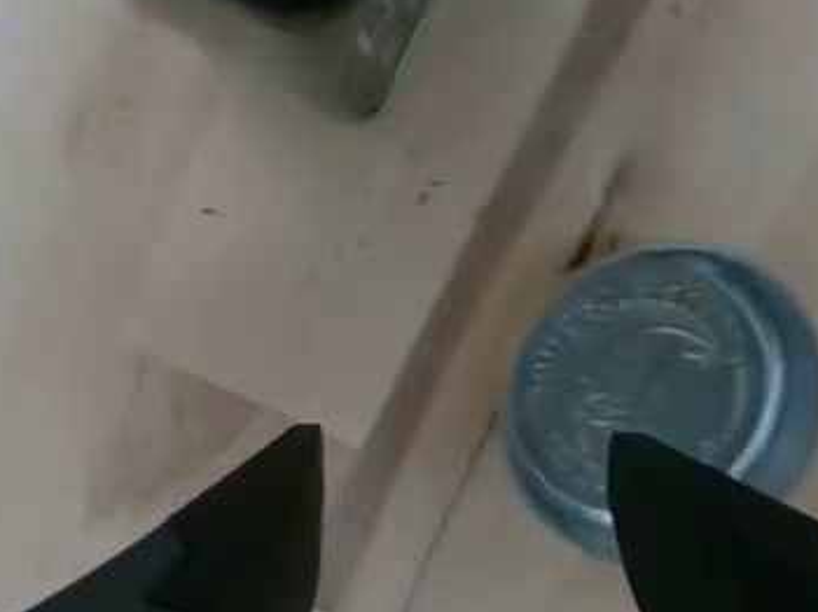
The left/right gap between the gripper fingers and the small round silver tin at (655, 393) measures 33 millimetres right.
Seen from the camera, the small round silver tin at (655, 393) lies at a depth of 128 millimetres.
